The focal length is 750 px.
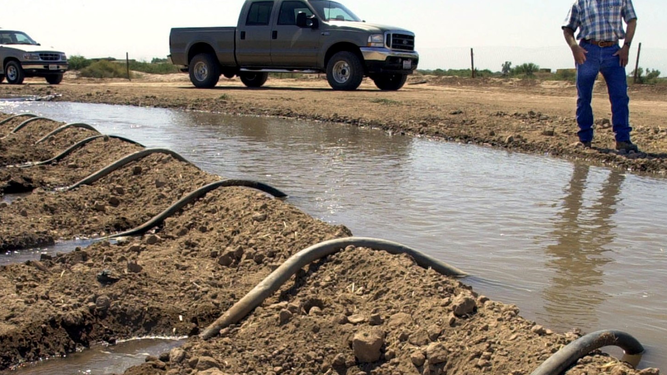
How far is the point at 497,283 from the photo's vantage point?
4.42 metres

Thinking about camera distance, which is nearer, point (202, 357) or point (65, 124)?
point (202, 357)

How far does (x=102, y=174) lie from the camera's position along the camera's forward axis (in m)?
7.09

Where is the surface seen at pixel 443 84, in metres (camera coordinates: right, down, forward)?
(3.45, -3.23, 23.64)

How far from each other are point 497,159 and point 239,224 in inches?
177

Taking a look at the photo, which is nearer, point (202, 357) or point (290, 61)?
point (202, 357)

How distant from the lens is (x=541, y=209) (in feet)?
20.7

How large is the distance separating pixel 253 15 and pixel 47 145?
900 cm

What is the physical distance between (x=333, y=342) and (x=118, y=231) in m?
2.74

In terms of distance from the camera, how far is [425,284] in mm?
3743

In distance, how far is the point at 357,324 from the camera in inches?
140

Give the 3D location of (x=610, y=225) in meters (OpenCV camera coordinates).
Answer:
(2.13, 0.29, 5.84)

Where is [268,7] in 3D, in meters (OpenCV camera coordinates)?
(-1.50, -4.14, 17.19)

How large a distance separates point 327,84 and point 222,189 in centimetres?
1616

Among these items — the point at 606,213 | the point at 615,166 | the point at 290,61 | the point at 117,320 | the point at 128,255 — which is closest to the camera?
the point at 117,320

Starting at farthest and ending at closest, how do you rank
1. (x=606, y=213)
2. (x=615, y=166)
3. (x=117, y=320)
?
(x=615, y=166), (x=606, y=213), (x=117, y=320)

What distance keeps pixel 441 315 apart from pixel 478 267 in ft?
4.39

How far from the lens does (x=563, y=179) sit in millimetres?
7651

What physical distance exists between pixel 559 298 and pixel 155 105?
12.6m

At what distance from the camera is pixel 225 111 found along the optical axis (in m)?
14.1

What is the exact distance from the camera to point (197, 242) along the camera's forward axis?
5.05 meters

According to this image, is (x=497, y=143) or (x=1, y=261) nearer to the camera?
(x=1, y=261)

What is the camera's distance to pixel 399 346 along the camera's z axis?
10.8ft
